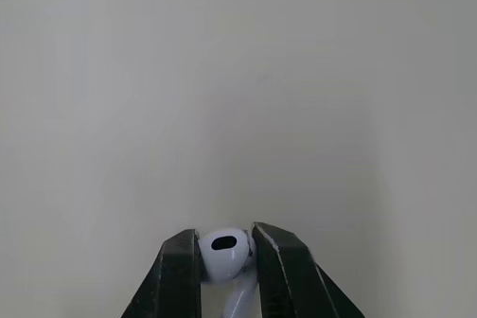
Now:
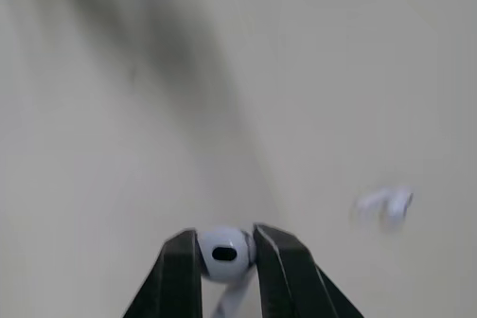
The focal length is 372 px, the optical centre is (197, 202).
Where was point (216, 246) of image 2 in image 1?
moved
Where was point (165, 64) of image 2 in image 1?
out of view
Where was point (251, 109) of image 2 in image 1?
out of view
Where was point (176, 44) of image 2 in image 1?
out of view
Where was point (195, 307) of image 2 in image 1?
on the gripper
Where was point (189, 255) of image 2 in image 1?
on the gripper
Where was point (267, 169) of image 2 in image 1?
out of view
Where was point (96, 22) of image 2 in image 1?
out of view
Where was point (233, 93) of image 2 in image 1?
out of view
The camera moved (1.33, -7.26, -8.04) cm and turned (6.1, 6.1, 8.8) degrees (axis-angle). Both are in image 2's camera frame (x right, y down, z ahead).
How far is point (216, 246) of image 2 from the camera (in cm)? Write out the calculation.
Same point in image 1: it moved, so can't triangulate
Estimated depth ≈ 9.5 cm
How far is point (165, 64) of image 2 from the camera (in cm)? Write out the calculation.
Same point in image 1: out of view, so can't triangulate
Estimated depth ≈ 21.5 cm
